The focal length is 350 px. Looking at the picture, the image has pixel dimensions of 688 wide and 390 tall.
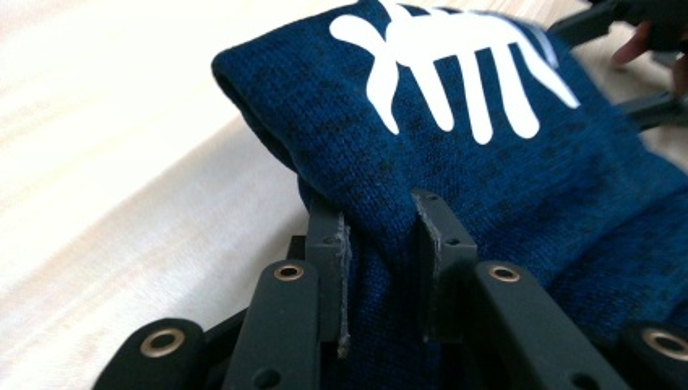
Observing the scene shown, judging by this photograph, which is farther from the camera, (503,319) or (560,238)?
(560,238)

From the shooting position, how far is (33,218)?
5.18 inches

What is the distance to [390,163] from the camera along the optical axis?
0.093 m

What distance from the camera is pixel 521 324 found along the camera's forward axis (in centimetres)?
5.7

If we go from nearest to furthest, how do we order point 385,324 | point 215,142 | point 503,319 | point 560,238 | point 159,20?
point 503,319
point 385,324
point 560,238
point 215,142
point 159,20

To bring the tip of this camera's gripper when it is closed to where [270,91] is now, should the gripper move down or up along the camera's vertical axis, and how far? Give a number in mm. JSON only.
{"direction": "up", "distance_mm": 34}

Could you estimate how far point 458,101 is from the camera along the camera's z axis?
0.427 ft

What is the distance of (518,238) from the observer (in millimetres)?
116

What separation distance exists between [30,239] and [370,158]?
0.130 meters

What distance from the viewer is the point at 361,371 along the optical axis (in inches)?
3.48

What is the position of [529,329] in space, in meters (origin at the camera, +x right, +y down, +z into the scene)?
(0.030, 0.021, 0.056)

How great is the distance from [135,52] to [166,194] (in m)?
0.088

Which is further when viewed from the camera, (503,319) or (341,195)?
(341,195)

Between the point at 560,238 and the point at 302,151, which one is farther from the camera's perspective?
the point at 560,238

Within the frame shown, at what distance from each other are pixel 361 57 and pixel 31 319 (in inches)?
5.41

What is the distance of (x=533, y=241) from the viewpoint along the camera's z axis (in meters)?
0.114

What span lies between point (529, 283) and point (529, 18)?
0.303 m

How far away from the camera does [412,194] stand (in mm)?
98

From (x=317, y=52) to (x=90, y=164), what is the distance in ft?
0.374

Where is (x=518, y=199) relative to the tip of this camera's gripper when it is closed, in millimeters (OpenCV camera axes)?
(54, -6, 15)

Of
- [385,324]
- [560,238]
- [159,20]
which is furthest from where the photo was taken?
[159,20]

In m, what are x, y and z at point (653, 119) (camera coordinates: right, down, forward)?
(0.176, -0.043, 0.199)

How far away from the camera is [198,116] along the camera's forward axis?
17.1 centimetres

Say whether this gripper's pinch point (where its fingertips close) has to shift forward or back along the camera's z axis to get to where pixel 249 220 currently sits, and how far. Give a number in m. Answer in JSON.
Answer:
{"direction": "forward", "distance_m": 0.036}

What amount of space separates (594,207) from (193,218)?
0.159m

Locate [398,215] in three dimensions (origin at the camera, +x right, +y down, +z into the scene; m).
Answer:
(0.014, 0.005, 0.090)

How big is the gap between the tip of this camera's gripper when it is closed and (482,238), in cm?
3.7
